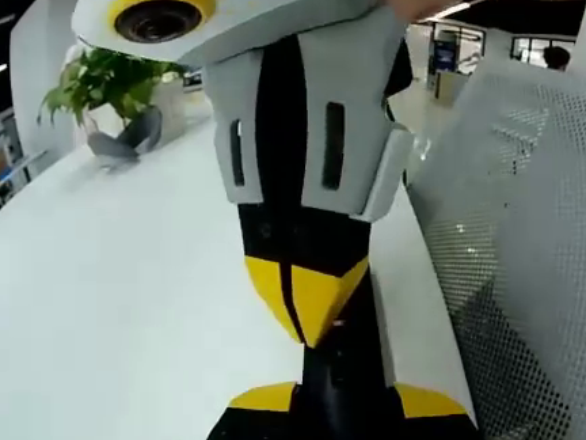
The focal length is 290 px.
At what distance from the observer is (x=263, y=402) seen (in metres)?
0.085

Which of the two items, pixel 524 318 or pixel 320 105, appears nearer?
pixel 320 105

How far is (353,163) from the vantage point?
81 mm

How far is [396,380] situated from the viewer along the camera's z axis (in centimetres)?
11.7

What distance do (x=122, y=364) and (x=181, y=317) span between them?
53mm

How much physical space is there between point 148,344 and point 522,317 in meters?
0.245

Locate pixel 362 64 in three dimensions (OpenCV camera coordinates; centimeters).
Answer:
(1.7, -4.3, 6.8)

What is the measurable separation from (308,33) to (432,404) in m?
0.125

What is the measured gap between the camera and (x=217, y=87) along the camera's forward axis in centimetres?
10.5

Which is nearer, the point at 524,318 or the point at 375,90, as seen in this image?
the point at 375,90

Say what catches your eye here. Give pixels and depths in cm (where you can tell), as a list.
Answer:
- table [105,327]
- dark remote [338,436]: 8.4 cm

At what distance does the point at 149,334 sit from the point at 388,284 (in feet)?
0.528

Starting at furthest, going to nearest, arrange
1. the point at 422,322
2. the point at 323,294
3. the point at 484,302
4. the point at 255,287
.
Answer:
the point at 484,302 → the point at 422,322 → the point at 255,287 → the point at 323,294

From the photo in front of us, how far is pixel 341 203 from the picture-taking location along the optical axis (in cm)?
8.6

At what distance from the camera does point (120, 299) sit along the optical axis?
19.0 centimetres

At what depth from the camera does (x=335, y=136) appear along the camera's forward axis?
0.277 feet

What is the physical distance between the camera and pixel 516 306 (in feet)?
0.470

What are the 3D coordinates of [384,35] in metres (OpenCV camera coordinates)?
(0.021, -0.049, 0.061)
